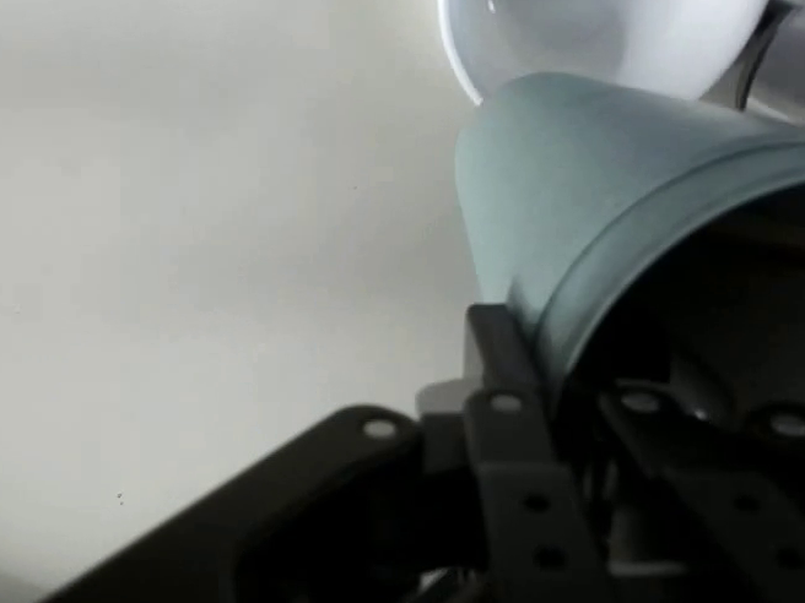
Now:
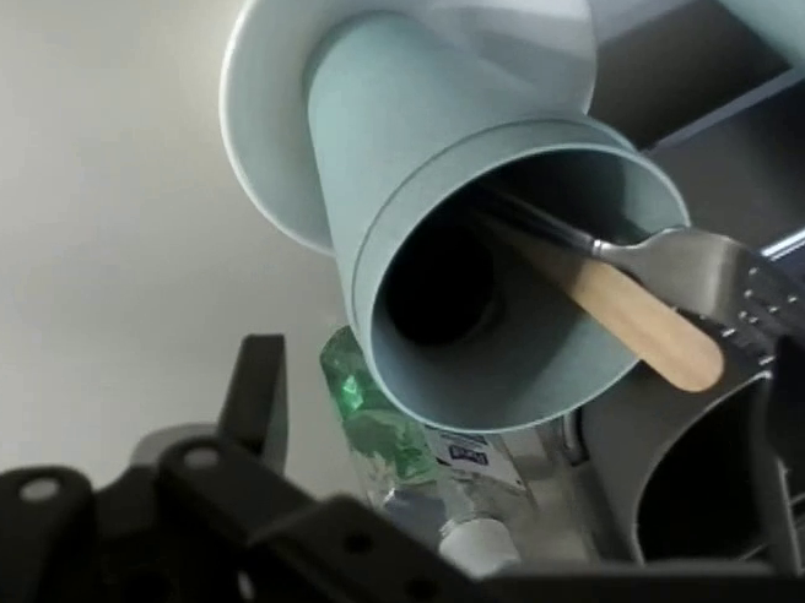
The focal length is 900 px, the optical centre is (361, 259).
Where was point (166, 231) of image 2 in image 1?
[415, 179]
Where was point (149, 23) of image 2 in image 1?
out of view
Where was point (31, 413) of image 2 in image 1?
[344, 380]
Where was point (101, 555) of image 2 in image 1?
on the gripper
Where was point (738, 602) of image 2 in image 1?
on the gripper
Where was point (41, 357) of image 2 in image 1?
[339, 326]
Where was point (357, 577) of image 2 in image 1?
on the gripper
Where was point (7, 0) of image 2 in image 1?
[236, 17]
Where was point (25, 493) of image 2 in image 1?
on the gripper
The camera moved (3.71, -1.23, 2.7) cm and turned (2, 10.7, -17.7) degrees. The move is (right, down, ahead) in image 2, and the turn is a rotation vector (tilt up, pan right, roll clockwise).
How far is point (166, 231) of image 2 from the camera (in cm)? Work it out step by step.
In image 1: (415, 179)
Lens distortion: small
Corrected for the turn = (415, 179) rotated by (-2, -10.7, 17.7) degrees = (266, 204)
Parallax in x = 266 - 166 = 100 px
Pixels from centre = 266 - 361 = -95 px
Depth = (focal length * move right - pixels from centre * move ahead) / parallax = (900 * 3.71 - (-95) * 2.7) / 100 = (3339 - (-256.5)) / 100 = 3595.5 / 100 = 36.0 cm
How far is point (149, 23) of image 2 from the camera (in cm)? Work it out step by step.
In image 1: out of view, so can't triangulate
Depth: about 30.9 cm
